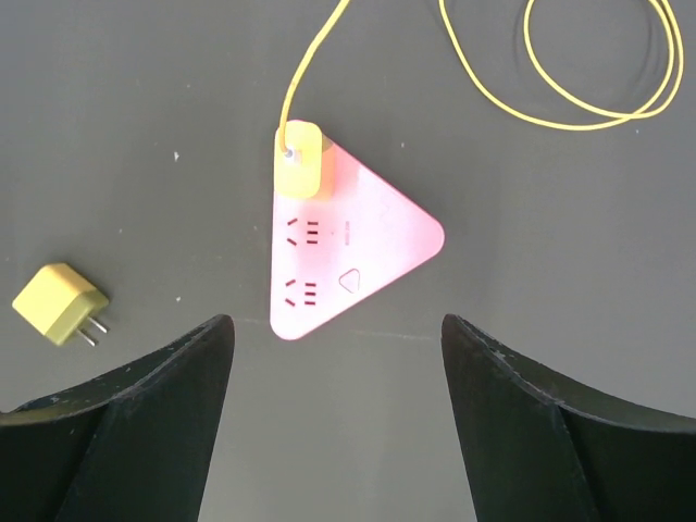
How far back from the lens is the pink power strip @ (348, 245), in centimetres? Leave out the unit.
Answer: 28.5
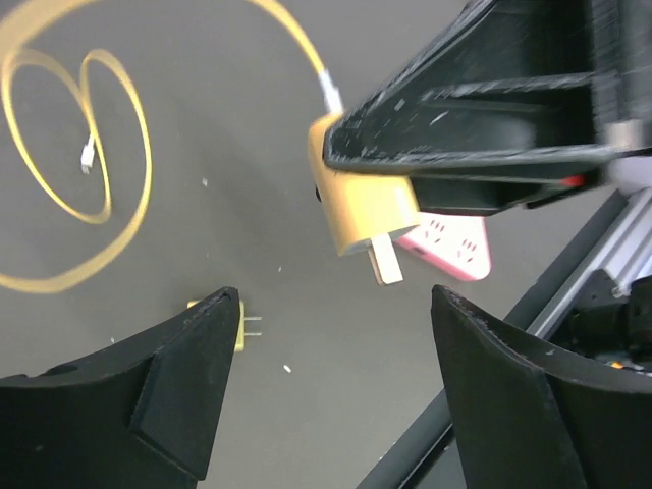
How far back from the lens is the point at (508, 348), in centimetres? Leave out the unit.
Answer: 8.7
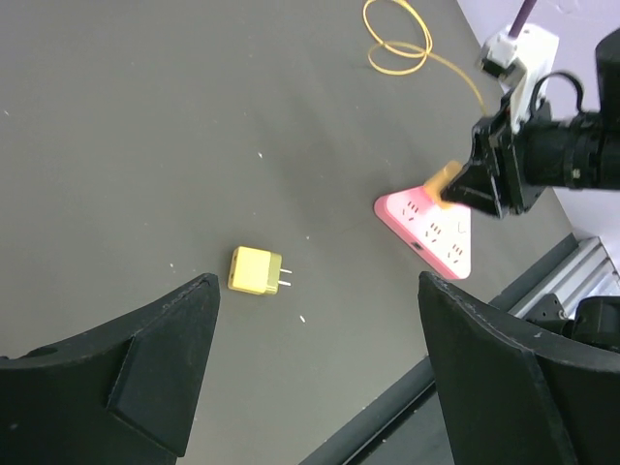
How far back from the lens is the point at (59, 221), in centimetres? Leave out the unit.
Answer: 32.1
